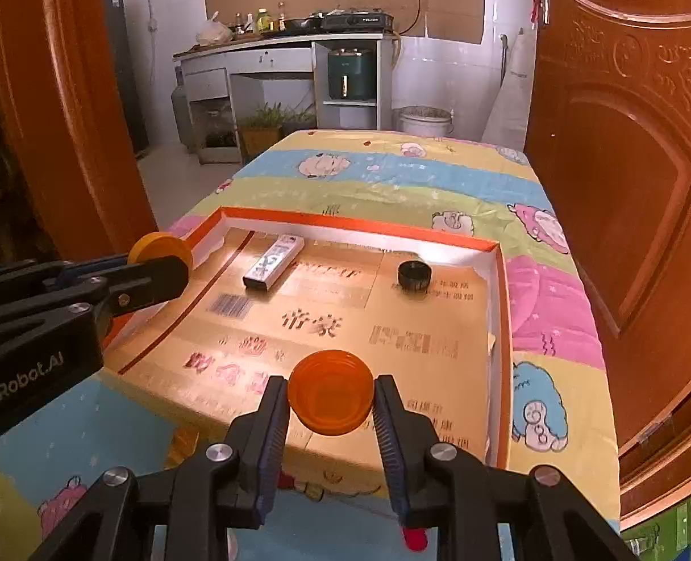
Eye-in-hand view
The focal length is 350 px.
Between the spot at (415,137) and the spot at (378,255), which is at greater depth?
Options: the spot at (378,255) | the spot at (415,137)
the spot at (415,137)
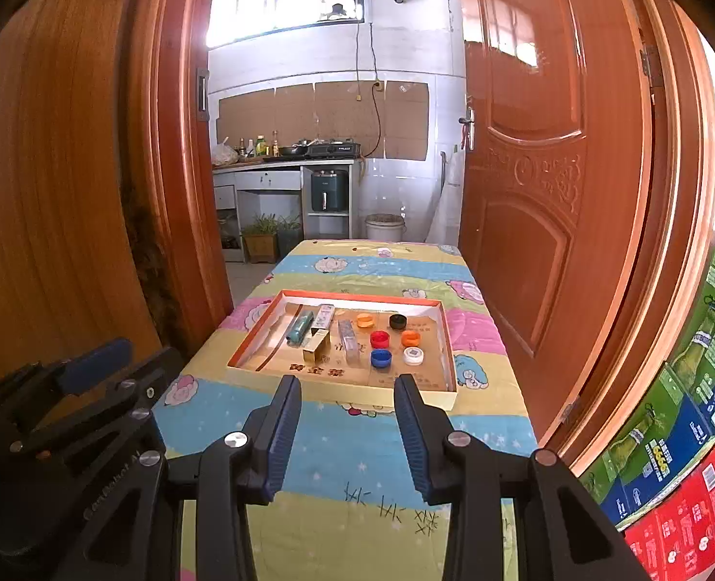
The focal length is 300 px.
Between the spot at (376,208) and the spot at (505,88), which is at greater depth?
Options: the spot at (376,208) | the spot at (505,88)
the spot at (376,208)
